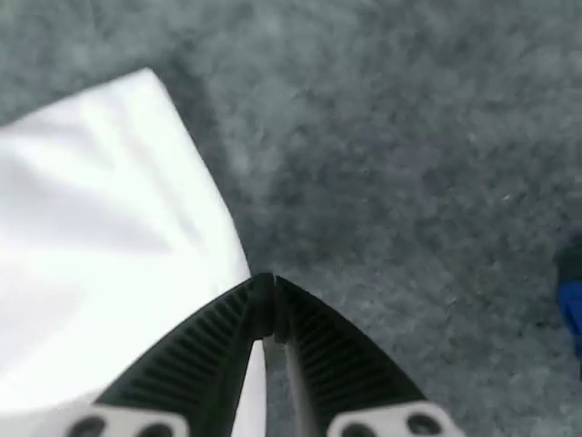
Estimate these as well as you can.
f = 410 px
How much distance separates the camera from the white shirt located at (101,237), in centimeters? The camera is 12.2 cm from the white shirt located at (101,237).
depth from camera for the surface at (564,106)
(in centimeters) Roughly 12.7 cm.
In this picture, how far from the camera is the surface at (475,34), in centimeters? I'd say 12.1 cm.
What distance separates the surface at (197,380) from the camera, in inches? The camera is 3.4 in from the surface at (197,380).
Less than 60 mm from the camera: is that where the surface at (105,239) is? no
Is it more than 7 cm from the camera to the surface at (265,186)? yes
